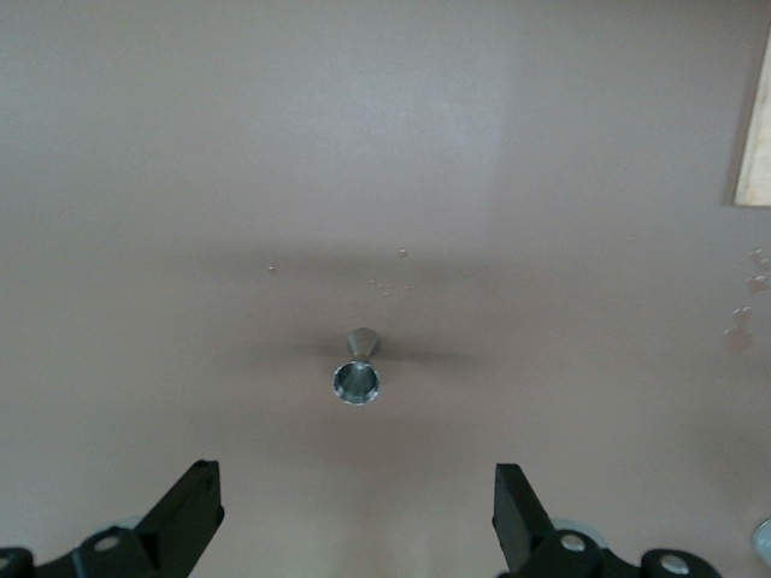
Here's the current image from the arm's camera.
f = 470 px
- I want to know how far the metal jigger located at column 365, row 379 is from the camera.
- 50.5 cm
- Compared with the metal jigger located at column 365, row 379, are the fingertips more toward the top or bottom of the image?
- bottom
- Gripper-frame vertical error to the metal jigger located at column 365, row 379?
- down by 6.0 cm
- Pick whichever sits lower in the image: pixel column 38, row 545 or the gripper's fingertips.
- pixel column 38, row 545
